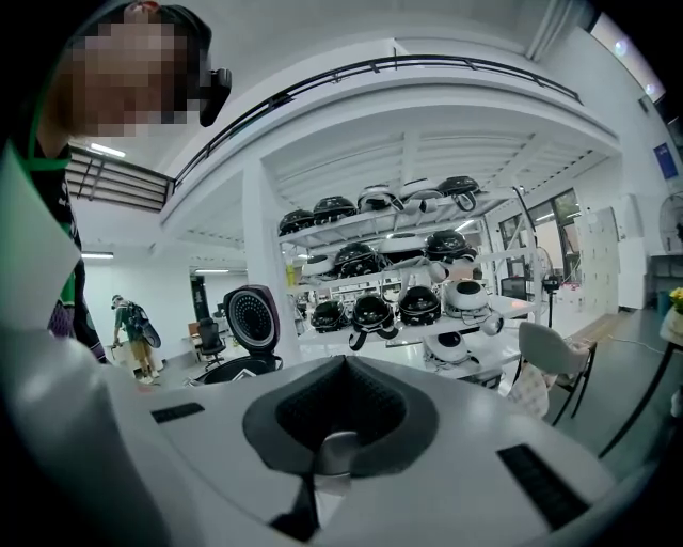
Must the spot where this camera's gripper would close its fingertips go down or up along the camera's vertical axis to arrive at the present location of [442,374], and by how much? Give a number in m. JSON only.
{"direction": "down", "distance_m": 0.667}

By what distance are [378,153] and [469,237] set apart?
6.049m

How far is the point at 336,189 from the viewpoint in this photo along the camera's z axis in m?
2.442

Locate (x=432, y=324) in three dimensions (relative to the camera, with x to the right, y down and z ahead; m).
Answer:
(0.626, 0.325, 1.049)

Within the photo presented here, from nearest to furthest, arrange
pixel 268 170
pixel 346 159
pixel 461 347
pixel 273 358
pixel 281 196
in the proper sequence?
pixel 273 358, pixel 461 347, pixel 268 170, pixel 346 159, pixel 281 196

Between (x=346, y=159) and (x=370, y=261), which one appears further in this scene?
(x=346, y=159)

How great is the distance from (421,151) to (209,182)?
2.634m

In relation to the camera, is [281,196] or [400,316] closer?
[400,316]

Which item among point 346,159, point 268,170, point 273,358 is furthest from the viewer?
point 346,159

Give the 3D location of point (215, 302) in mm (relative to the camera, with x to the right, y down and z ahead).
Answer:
(-4794, 888, 4984)

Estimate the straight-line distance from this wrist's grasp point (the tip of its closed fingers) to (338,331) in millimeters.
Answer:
1285

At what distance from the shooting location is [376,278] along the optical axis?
42.19 inches

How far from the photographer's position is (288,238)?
123.6cm

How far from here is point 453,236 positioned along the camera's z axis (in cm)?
96.8

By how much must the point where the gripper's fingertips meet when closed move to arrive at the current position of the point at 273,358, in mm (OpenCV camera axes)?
(-270, 256, 454)

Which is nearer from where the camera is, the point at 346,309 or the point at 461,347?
the point at 461,347

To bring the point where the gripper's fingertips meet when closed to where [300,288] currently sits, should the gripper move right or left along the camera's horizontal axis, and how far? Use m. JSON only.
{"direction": "left", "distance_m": 0.339}

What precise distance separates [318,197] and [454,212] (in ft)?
6.991

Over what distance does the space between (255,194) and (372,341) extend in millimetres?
1504

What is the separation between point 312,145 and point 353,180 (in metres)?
1.182

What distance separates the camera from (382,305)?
1246 mm

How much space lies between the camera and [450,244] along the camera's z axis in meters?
0.946

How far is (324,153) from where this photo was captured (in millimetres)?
1584

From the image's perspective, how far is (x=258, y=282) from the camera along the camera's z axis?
1176 mm

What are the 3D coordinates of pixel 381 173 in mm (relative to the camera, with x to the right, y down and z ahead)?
(549, -1582, 2146)

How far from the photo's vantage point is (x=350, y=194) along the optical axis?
2686 millimetres

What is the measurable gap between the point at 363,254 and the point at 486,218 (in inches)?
56.86
